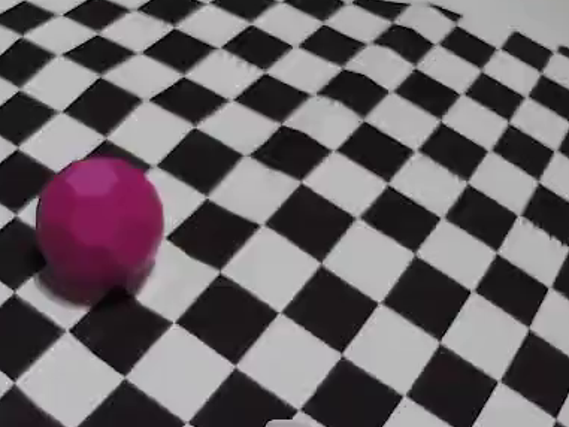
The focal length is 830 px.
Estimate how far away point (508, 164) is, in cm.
25.3
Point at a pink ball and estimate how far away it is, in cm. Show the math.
Position in the image: (99, 208)
Endpoints: (99, 157), (99, 288)
Size in pixels = 288 - 157 = 131 px
Real size ≈ 3.4 cm
Distance = focal length · real size / size in pixels = 830 · 3.4 / 131 = 21.5 cm
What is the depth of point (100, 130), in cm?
25.5
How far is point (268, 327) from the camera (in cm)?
21.6
